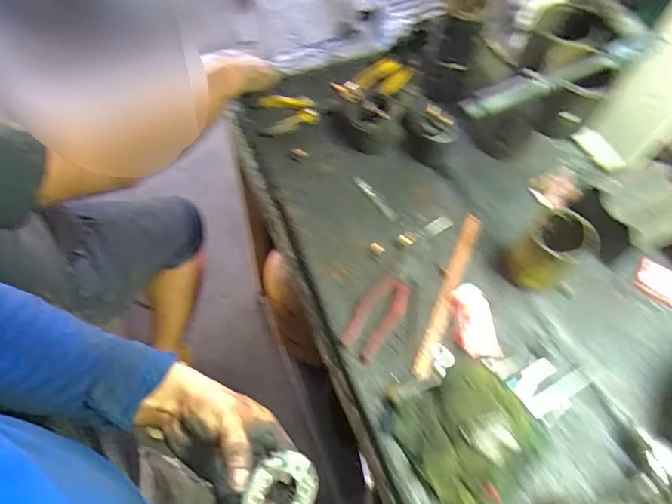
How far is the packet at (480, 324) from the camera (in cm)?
61.3
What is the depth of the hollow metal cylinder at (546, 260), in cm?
61.4
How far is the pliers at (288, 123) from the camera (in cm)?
80.8
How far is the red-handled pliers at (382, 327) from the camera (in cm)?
62.2
